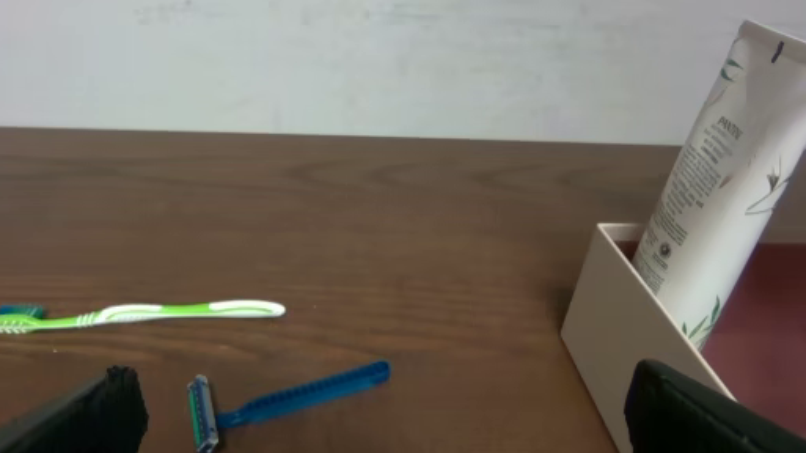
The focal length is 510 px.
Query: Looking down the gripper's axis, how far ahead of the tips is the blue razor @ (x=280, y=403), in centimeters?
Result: 14.0cm.
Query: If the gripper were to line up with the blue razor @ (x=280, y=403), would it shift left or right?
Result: Left.
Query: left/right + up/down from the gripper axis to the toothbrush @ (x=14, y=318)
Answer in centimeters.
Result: Left by 23.3cm; down by 13.7cm.
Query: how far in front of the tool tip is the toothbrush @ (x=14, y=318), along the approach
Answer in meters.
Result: 0.193m.
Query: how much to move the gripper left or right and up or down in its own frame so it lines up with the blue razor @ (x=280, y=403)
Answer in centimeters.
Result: Left by 5.2cm; down by 15.4cm.
